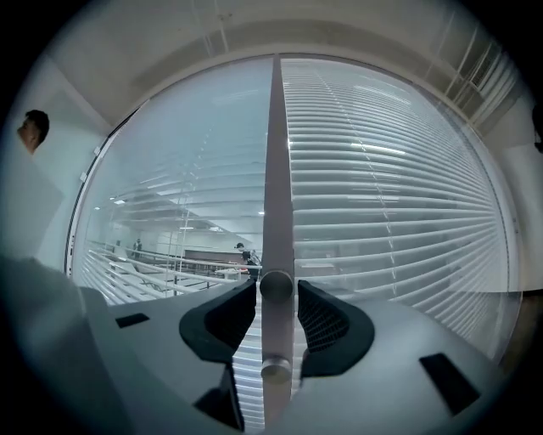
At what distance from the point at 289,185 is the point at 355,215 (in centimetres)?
9.6

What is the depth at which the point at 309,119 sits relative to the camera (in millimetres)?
217

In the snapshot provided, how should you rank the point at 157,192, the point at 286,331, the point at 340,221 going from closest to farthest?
the point at 286,331, the point at 340,221, the point at 157,192

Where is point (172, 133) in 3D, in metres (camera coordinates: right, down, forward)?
(-0.295, -0.242, 0.282)

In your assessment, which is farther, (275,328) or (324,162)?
(324,162)

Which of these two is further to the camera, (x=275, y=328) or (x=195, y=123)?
(x=195, y=123)

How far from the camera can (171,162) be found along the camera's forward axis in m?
0.245

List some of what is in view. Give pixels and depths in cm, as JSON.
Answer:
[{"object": "round metal knob", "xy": [276, 285], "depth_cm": 11.0}, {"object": "mullion", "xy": [276, 170], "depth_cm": 16.2}]

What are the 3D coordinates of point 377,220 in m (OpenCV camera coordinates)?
(0.146, 0.006, 0.151)

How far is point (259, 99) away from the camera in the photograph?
0.269 meters

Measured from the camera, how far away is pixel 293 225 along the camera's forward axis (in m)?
0.141

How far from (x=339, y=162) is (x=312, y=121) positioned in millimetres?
115

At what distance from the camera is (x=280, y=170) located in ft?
0.529

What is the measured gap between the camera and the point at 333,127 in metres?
0.210

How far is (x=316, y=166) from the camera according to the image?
0.179 meters

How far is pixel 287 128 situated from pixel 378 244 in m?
0.219

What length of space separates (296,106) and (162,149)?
36.5 centimetres

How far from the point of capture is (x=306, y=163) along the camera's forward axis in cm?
18.0
